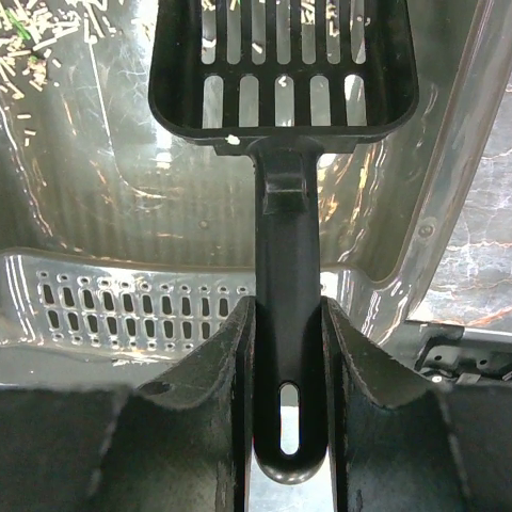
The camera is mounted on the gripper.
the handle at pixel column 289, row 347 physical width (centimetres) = 2
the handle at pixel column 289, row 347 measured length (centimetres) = 10
